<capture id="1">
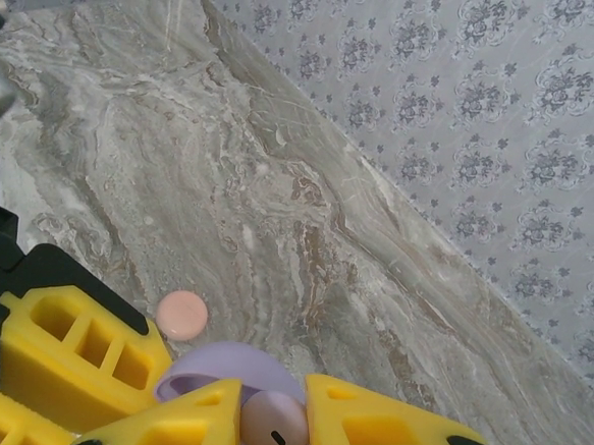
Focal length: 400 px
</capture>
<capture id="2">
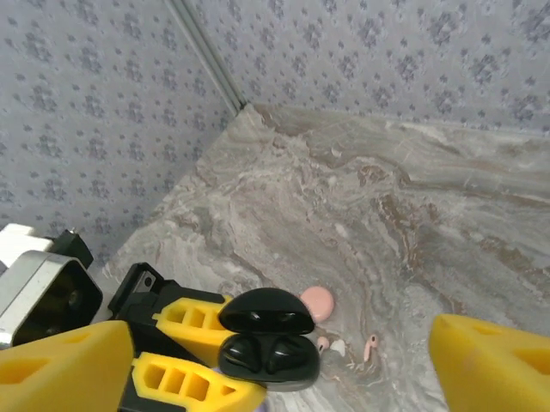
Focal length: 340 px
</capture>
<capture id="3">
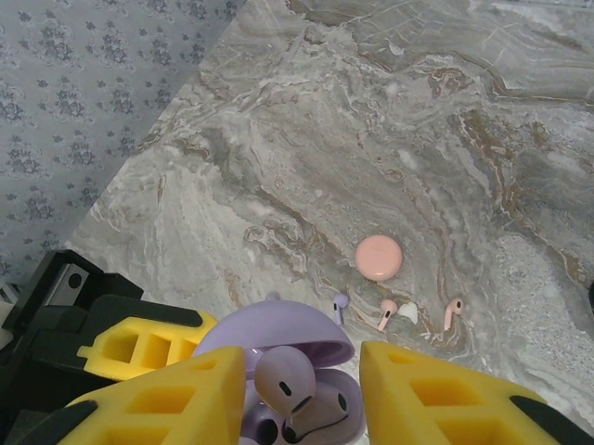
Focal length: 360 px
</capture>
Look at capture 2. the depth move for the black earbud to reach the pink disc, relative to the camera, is farther
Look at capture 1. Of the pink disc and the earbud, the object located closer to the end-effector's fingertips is the earbud.
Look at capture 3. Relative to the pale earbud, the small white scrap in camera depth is farther.
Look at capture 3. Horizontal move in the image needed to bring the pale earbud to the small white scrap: right.
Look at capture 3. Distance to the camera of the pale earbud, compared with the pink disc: closer.
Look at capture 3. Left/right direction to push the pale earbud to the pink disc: right.
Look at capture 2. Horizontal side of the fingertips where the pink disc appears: right
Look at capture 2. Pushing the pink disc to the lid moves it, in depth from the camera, closer
